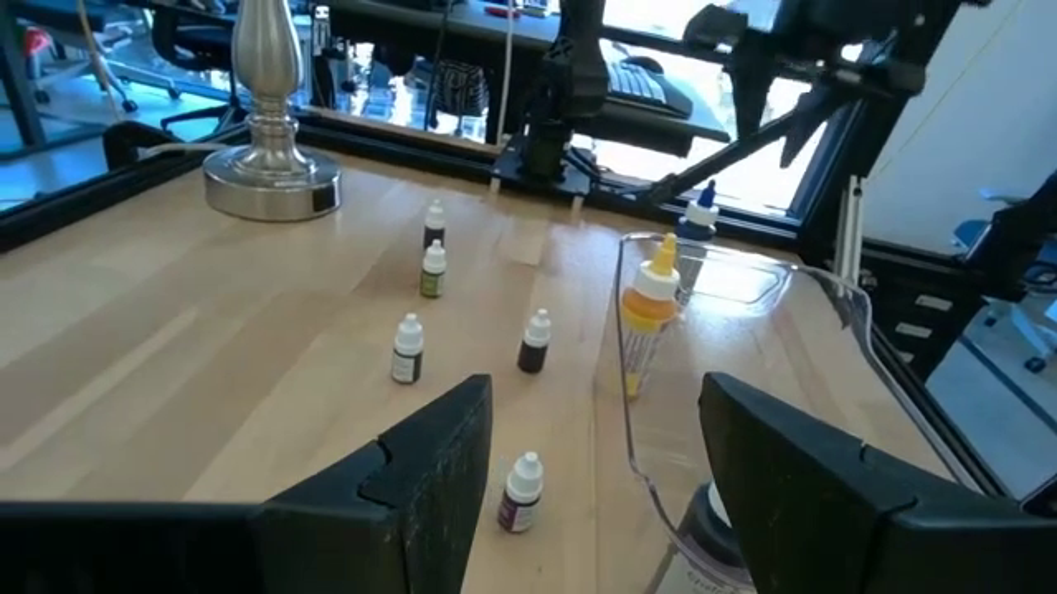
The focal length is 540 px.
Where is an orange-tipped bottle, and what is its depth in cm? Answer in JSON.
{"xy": [648, 297], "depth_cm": 33.4}
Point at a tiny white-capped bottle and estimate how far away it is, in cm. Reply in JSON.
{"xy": [408, 344], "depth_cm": 34.0}
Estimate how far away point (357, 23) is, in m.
0.962
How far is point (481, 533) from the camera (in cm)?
27.1
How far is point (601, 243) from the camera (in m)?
0.610
